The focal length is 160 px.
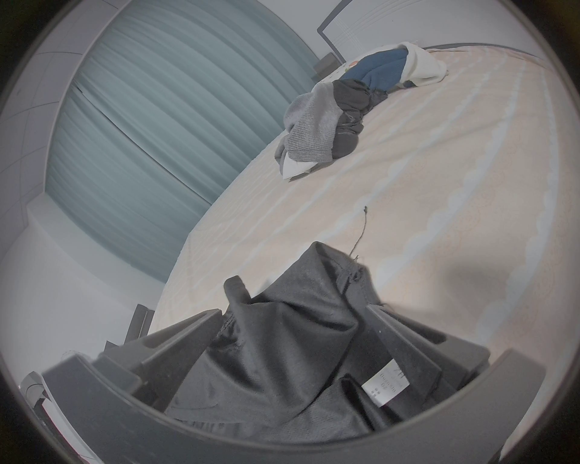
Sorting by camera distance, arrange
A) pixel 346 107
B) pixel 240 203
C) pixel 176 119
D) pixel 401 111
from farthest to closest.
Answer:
1. pixel 176 119
2. pixel 240 203
3. pixel 346 107
4. pixel 401 111

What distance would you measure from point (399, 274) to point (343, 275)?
4.6 cm

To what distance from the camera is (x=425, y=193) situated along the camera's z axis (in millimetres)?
114

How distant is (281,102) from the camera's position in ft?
3.675

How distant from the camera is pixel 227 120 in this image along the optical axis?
1115mm

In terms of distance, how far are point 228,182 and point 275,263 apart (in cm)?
143.3

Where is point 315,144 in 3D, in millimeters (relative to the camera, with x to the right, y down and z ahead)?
(41, -139, 228)

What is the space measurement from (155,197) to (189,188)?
40.8 cm

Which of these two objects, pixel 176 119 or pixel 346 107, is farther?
pixel 176 119

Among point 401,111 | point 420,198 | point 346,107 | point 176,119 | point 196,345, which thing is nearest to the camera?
point 196,345

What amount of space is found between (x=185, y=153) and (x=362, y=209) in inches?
62.57

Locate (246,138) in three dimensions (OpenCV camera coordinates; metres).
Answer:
(-0.379, -0.832, 1.237)

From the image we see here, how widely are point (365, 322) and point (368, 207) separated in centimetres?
11.1

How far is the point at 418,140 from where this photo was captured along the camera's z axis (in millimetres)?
147

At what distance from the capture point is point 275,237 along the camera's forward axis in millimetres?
241

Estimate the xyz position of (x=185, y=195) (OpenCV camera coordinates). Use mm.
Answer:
(-1041, -365, 1369)

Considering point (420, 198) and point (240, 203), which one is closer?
point (420, 198)

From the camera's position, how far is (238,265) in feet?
0.907

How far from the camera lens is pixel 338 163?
0.791 feet

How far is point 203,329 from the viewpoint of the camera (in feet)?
0.226

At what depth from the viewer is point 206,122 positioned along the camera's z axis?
1.071 meters

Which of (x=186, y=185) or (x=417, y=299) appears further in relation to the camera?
(x=186, y=185)

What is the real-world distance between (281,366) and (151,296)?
2.628 metres
